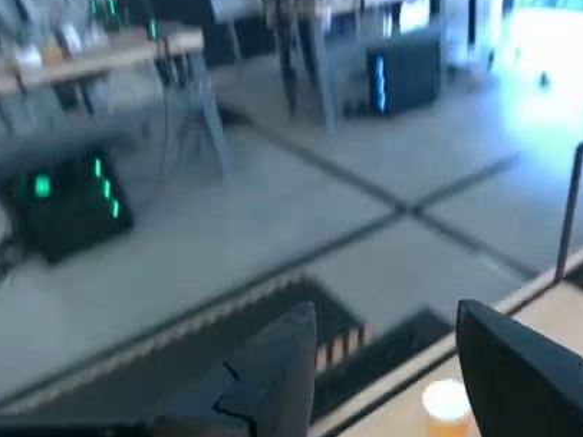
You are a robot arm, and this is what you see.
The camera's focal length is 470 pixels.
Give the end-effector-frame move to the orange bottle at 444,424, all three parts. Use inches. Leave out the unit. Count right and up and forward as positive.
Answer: (+1.9, -5.3, +4.7)
